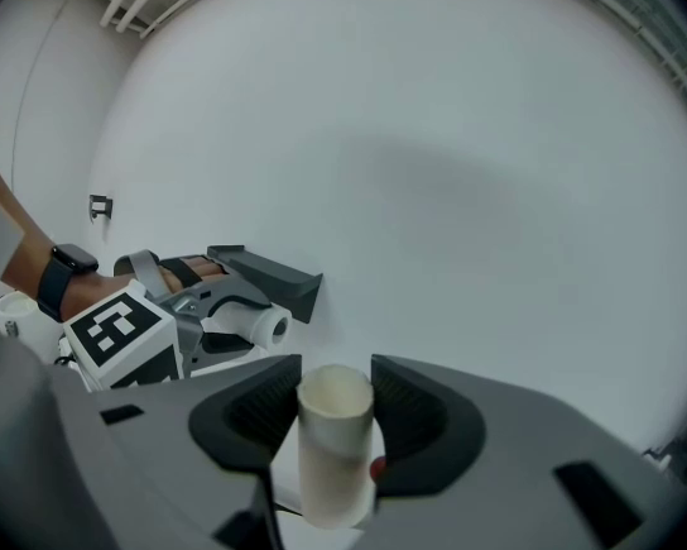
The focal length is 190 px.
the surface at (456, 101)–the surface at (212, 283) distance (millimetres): 407
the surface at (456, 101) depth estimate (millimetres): 207
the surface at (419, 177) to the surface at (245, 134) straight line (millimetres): 340
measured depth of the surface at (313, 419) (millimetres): 79
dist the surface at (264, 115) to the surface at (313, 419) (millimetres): 449
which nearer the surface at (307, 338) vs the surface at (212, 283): surface at (212, 283)
